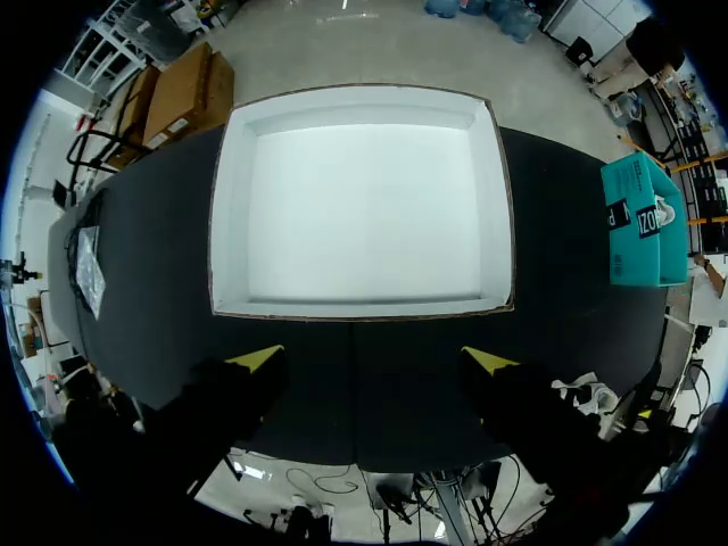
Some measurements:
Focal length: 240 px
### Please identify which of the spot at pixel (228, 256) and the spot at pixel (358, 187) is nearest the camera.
The spot at pixel (228, 256).

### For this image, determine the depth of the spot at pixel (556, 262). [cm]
34.8 cm.

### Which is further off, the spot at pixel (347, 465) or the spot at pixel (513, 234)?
The spot at pixel (347, 465).

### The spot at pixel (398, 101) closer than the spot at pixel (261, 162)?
Yes.

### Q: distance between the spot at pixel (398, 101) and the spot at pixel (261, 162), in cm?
24.5 cm.

